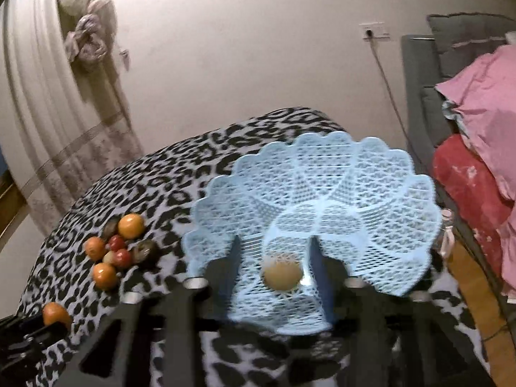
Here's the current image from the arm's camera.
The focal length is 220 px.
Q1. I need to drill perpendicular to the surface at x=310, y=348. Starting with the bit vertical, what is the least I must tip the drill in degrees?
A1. 0

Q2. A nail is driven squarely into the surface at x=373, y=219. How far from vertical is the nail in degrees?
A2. 31

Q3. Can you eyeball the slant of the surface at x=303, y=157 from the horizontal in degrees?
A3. 57

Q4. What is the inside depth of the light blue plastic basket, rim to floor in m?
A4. 0.052

